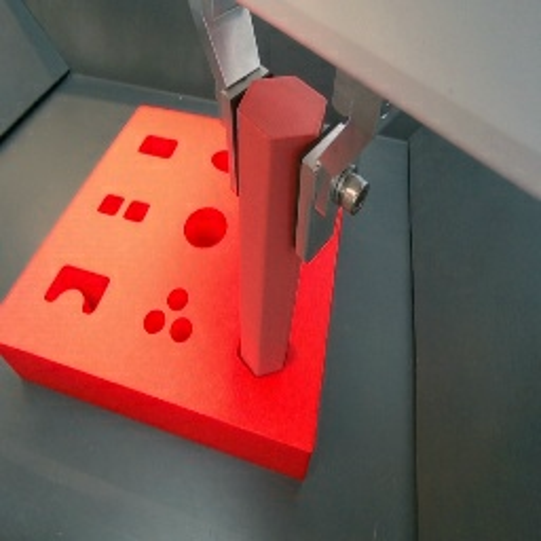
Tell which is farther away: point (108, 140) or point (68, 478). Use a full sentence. Of point (108, 140) and point (68, 478), the more distant from the viewpoint is point (108, 140).
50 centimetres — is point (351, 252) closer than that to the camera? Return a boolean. True
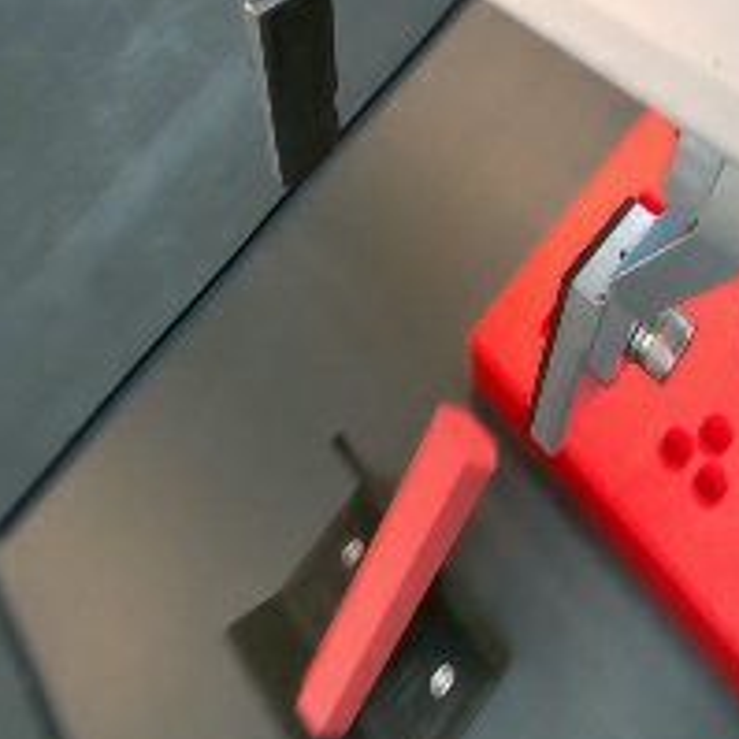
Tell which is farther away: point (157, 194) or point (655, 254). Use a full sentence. Of point (157, 194) and point (655, 254), the more distant from the viewpoint is point (157, 194).
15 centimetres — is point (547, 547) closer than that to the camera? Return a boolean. False
